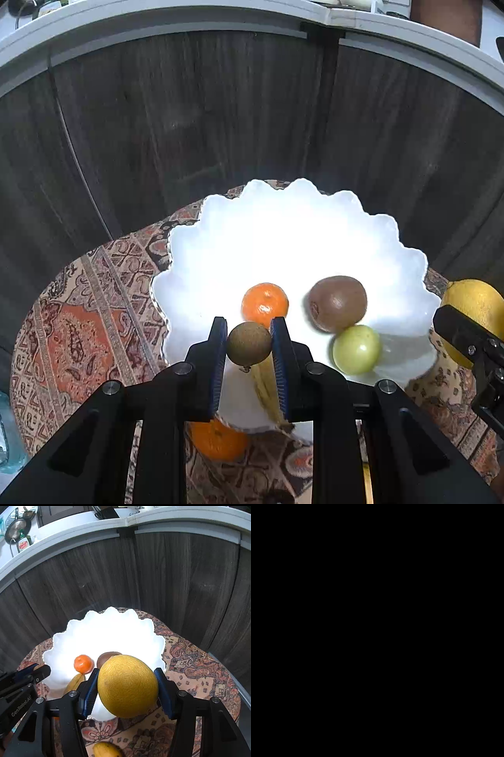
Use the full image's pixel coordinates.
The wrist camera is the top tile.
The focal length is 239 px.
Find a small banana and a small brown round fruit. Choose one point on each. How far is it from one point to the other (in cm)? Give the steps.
Small banana: pixel (269, 388), depth: about 15.6 cm
Small brown round fruit: pixel (250, 343), depth: about 10.5 cm
Offset across the image: about 5.6 cm
Depth offset = 15.6 - 10.5 = 5.1 cm
Distance = sqrt(offset across the image^2 + depth offset^2) = sqrt(5.6^2 + 5.1^2) = 7.6 cm
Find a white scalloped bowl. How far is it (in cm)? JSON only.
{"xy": [290, 233], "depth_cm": 29.5}
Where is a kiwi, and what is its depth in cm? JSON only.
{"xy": [338, 303], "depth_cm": 20.6}
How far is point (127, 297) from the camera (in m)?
0.256
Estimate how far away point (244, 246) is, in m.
0.279
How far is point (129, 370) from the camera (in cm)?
20.5
